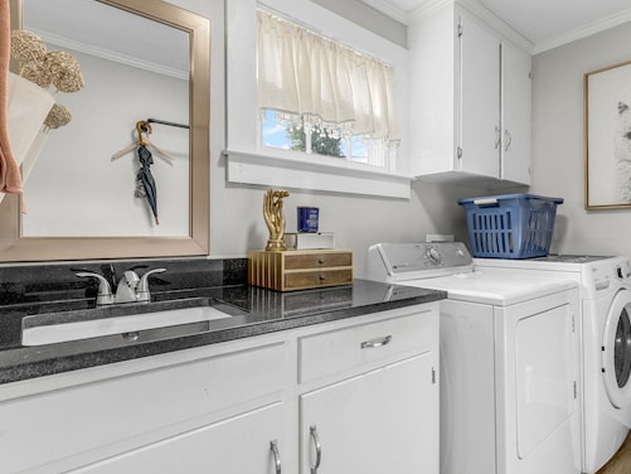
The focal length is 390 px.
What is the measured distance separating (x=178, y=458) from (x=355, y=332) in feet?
1.87

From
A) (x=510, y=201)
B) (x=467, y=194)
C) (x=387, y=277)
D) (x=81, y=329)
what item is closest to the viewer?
(x=81, y=329)

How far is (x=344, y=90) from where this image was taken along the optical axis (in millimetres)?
2085

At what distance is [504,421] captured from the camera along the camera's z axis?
141 centimetres

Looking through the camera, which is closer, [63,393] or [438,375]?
[63,393]

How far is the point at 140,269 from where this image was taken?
56.1 inches

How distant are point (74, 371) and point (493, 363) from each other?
1.35 m

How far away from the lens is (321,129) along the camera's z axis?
80.6 inches

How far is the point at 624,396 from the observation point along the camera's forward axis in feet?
6.68

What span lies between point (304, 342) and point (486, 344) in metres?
0.81

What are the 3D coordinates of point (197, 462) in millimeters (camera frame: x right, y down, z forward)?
(-268, 512, 898)

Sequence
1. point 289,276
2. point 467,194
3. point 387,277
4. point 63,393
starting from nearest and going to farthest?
point 63,393 → point 289,276 → point 387,277 → point 467,194

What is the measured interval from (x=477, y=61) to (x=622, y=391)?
2.03m

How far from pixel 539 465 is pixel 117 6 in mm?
2442

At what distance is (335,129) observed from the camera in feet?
6.75

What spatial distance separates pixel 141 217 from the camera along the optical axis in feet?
4.89

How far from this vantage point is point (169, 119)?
1540 mm

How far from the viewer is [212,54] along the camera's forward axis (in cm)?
165

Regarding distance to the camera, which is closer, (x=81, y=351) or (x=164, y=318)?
(x=81, y=351)

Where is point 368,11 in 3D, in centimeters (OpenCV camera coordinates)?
(31, -130, 223)

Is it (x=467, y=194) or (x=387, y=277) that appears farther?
(x=467, y=194)

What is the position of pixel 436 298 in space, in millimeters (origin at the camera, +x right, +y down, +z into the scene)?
(440, 221, 1391)

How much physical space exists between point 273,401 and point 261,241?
87cm
